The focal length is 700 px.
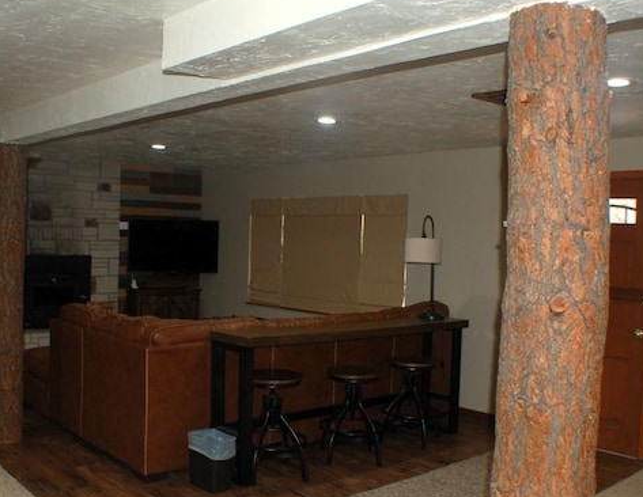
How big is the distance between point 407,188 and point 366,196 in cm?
51

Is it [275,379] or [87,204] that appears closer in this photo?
[275,379]

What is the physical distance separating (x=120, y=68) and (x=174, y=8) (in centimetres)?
111

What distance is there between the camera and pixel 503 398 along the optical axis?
186 centimetres

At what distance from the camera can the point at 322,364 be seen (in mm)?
5086

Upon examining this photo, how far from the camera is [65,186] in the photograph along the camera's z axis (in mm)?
7983

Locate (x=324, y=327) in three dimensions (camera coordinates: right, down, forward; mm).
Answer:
(17, 542, 4743)

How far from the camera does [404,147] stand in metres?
6.20

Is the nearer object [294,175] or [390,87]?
[390,87]

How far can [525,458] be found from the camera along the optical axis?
71.1 inches

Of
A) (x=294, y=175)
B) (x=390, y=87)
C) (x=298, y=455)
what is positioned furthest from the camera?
(x=294, y=175)

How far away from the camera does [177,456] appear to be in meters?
4.38

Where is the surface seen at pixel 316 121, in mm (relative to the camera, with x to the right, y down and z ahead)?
(-40, -900, 4933)

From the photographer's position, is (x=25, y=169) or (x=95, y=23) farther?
(x=25, y=169)

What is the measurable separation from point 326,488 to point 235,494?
574mm

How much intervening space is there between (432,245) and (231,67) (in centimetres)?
341

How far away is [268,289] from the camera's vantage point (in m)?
8.22

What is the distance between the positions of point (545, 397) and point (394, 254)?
5.06 meters

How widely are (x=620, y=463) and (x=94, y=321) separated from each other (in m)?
3.90

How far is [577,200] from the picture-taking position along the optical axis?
1.75 meters

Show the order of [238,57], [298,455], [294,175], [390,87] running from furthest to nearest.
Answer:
[294,175] > [298,455] > [390,87] > [238,57]

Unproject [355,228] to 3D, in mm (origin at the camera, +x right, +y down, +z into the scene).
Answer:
(349, -203, 7205)

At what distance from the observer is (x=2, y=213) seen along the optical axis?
16.5 feet
